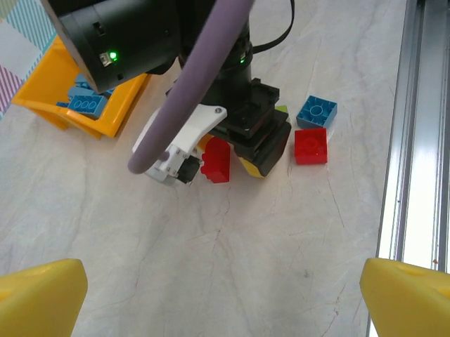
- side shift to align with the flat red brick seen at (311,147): right by 0.091m
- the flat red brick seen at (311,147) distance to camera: 0.279m
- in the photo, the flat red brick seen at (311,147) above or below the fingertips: above
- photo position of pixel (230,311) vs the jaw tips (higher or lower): lower
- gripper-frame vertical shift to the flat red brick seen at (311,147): down by 0.030m
